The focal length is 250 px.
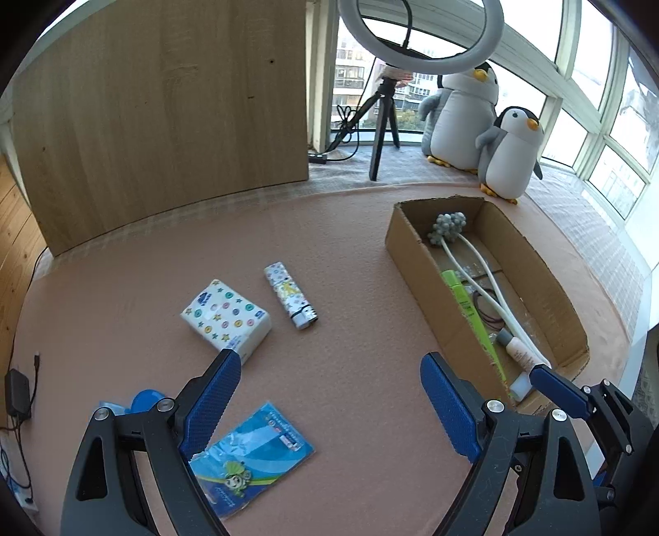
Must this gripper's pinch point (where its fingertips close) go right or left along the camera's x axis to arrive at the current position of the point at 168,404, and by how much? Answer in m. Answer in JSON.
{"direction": "left", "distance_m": 0.055}

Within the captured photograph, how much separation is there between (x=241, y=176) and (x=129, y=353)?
0.300 m

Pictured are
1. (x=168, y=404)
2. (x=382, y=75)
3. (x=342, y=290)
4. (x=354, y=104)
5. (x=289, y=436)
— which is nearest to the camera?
(x=168, y=404)

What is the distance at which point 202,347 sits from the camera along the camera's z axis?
0.721 ft

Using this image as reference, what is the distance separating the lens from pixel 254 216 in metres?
0.339

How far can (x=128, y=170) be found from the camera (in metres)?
0.272

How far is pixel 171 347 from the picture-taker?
215mm

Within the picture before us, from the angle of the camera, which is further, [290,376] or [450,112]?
[450,112]

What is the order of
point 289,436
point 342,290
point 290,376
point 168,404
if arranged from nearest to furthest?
1. point 168,404
2. point 289,436
3. point 290,376
4. point 342,290

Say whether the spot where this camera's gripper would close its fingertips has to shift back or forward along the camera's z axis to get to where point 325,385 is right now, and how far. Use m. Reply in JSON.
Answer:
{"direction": "forward", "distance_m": 0.079}

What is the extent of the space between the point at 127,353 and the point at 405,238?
0.329 meters

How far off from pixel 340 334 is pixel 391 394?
0.247ft

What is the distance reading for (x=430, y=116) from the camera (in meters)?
0.455

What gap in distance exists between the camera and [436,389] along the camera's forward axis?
9.2 centimetres

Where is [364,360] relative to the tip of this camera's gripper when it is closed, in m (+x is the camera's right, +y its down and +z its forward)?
(0.031, 0.039, 0.095)

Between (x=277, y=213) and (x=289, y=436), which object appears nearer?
(x=289, y=436)

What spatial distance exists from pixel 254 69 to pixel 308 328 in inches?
13.97

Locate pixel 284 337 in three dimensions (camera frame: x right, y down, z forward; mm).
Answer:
(-44, 54, 234)

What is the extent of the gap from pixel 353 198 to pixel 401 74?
24.8 cm

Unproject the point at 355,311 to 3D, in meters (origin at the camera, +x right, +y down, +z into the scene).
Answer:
(0.025, 0.031, 0.257)

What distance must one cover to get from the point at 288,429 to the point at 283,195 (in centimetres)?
32.2

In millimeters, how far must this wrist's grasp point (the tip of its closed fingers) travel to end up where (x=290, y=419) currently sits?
105

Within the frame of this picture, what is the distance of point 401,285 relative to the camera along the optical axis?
0.280 metres

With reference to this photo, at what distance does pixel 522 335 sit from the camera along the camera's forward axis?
22.3 centimetres

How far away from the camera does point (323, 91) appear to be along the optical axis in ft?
1.221

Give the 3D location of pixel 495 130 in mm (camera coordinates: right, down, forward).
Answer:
(330, -301, 361)

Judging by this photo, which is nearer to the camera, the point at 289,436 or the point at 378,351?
the point at 289,436
